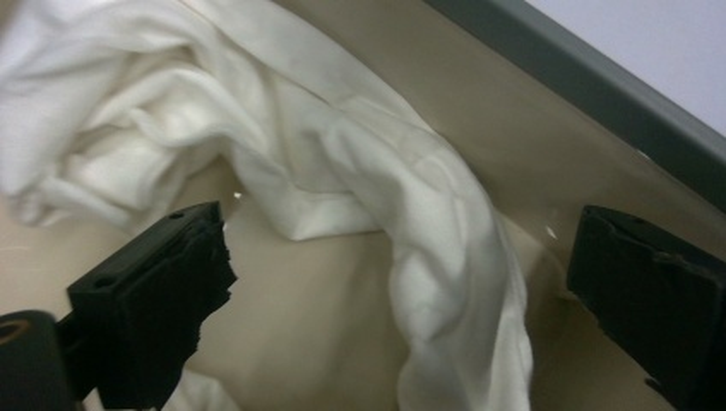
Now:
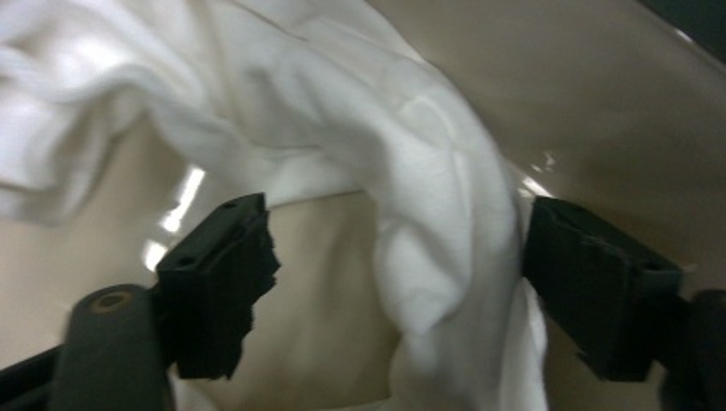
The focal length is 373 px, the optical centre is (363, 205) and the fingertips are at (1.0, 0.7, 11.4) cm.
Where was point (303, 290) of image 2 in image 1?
[327, 310]
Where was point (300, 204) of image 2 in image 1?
[331, 239]
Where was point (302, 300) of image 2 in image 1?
[324, 319]
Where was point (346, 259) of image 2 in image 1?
[365, 286]
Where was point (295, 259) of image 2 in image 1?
[322, 284]
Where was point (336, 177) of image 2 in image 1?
[361, 217]
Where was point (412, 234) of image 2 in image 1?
[420, 258]
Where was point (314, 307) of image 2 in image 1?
[333, 324]
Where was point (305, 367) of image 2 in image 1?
[321, 374]
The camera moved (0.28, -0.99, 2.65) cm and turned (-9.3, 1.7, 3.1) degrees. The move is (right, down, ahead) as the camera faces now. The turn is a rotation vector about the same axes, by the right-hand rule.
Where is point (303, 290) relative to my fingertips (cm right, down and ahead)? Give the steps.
In image 1: (327, 310)
Lens distortion: small
With the camera's turn undone = (327, 310) rotated by (9.3, -1.7, -3.1) degrees = (321, 249)
Parallax in y = 249 - 290 = -41 px
Pixels from centre = 249 - 205 = 44 px
Depth = (focal length * move down - pixels from centre * move ahead) / parallax = (373 * (-0.99) - 44 * 2.65) / (-41) = (-369.27 - 116.6) / (-41) = -485.87 / (-41) = 11.9 cm
Right of the camera = (x - centre x) * depth / focal length = (303 - 363) * 11.9 / 373 = -1.9 cm
Down from the camera = (y - centre y) * depth / focal length = (290 - 205) * 11.9 / 373 = 2.7 cm
Offset = (right, down, depth) - fingertips = (-1.9, 2.7, 11.9) - (1.0, 0.7, 11.4) = (-2.9, 2.0, 0.5) cm
Would the fingertips close on that exact spot? no
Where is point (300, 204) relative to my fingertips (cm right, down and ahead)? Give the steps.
In image 1: (331, 239)
Lens distortion: small
With the camera's turn undone = (331, 239) rotated by (9.3, -1.7, -3.1) degrees = (320, 180)
Parallax in y = 180 - 204 = -24 px
Pixels from centre = 180 - 205 = -25 px
Depth = (focal length * move down - pixels from centre * move ahead) / parallax = (373 * (-0.99) - (-25) * 2.65) / (-24) = (-369.27 - (-66.25)) / (-24) = -303.02 / (-24) = 12.6 cm
Right of the camera = (x - centre x) * depth / focal length = (300 - 363) * 12.6 / 373 = -2.1 cm
Down from the camera = (y - centre y) * depth / focal length = (204 - 205) * 12.6 / 373 = 0.0 cm
Offset = (right, down, depth) - fingertips = (-2.1, 0.0, 12.6) - (1.0, 0.7, 11.4) = (-3.1, -0.7, 1.2) cm
Would the fingertips close on that exact spot? maybe
